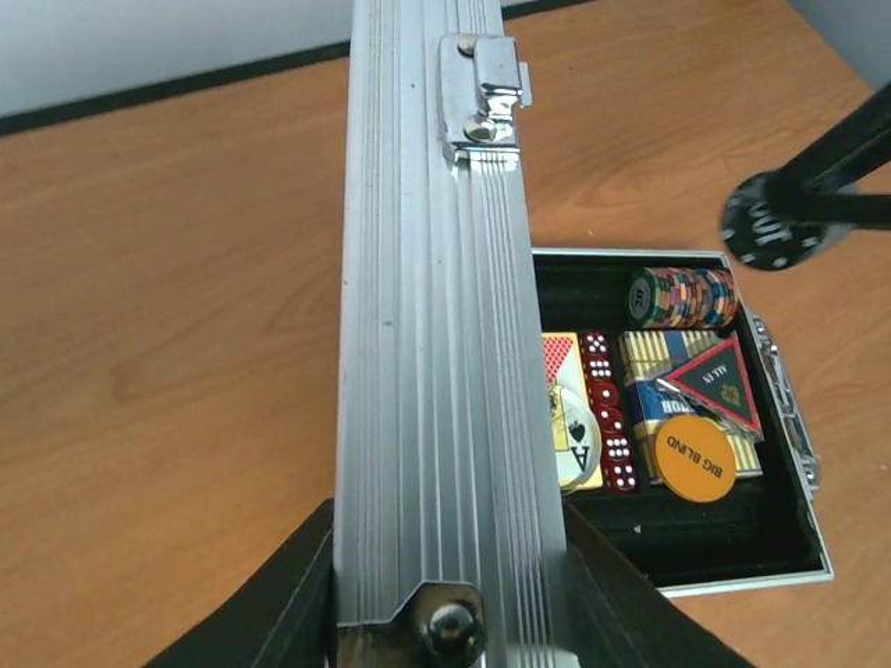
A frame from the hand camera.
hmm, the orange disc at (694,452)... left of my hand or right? right
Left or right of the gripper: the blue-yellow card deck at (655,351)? right
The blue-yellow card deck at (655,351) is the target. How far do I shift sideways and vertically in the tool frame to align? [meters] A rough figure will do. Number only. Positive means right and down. (0.12, 0.07)
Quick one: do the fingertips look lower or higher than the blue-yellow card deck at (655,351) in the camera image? lower
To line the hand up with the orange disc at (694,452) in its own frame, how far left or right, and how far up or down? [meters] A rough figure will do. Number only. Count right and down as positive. (0.14, 0.11)
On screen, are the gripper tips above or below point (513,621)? above
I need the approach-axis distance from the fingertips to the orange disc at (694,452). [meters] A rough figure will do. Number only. 0.17
